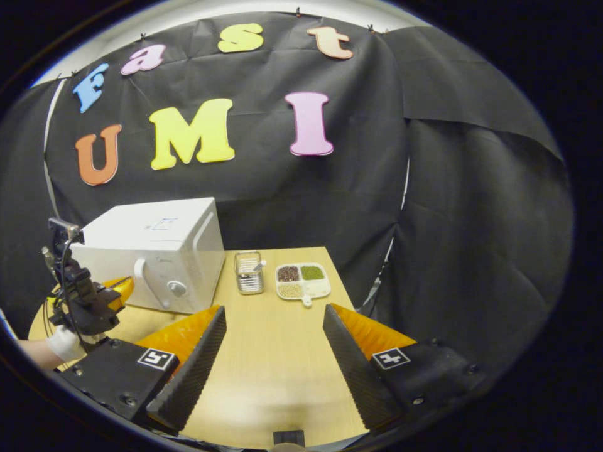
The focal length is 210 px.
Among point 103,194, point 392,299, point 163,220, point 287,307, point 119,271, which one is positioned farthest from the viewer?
point 392,299

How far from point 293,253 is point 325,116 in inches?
24.06

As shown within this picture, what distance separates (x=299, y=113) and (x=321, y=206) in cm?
43.3

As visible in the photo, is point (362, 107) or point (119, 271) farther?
point (362, 107)

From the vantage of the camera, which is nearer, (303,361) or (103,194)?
(303,361)

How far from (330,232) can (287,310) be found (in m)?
0.485

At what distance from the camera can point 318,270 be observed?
24.82 inches

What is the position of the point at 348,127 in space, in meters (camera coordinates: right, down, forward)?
(0.208, -0.449, 0.710)

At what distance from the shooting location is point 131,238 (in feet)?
1.058

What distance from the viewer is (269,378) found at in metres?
0.287

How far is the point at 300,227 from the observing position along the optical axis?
0.847m

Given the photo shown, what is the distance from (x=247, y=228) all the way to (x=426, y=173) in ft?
2.610

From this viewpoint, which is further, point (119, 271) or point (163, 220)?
point (163, 220)

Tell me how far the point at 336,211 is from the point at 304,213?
14.2 cm

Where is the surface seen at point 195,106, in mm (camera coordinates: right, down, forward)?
(-391, -549, 579)

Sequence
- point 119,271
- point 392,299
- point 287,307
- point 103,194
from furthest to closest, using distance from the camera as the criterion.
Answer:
point 392,299
point 103,194
point 287,307
point 119,271

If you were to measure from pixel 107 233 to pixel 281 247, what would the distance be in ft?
2.218

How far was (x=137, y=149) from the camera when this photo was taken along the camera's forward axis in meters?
0.572

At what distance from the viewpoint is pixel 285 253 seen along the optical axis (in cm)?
73.1

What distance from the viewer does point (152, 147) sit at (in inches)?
23.48

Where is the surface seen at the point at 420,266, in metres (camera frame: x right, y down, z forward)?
(0.541, 0.194, 0.770)

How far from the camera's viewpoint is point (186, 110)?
0.576 meters

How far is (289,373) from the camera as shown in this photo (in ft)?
0.991
